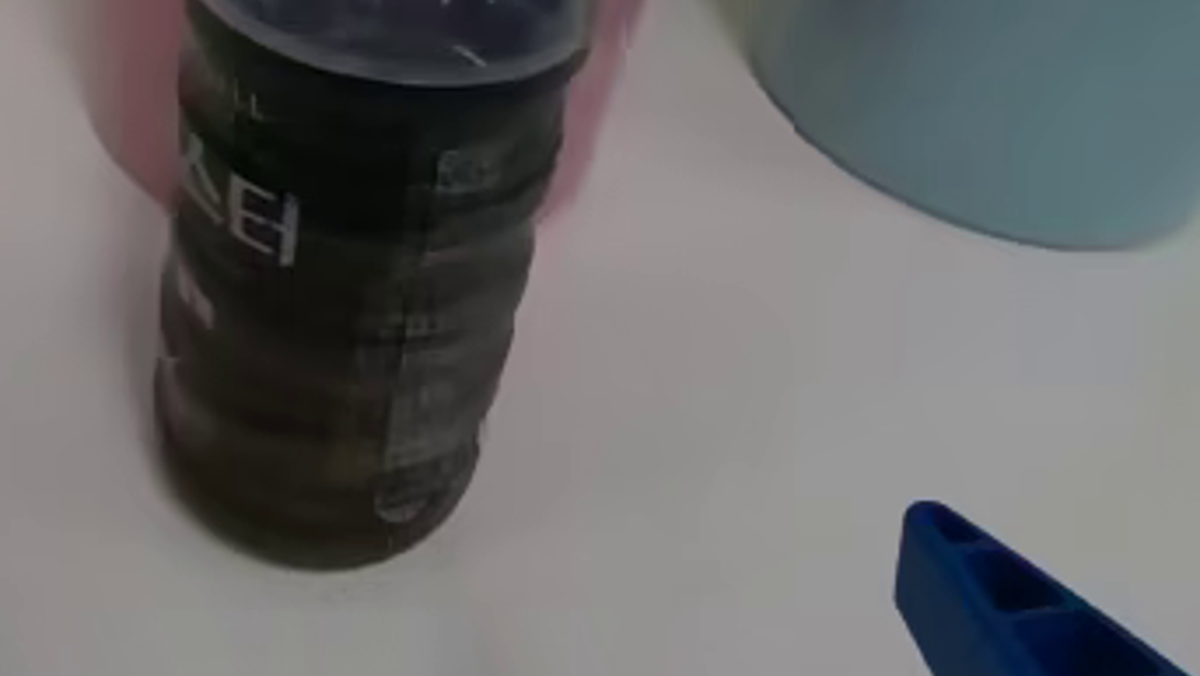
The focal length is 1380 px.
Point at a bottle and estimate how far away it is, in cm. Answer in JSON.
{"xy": [386, 8], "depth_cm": 20.1}
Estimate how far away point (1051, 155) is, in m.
0.386
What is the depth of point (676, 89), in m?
0.447
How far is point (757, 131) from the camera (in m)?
0.434
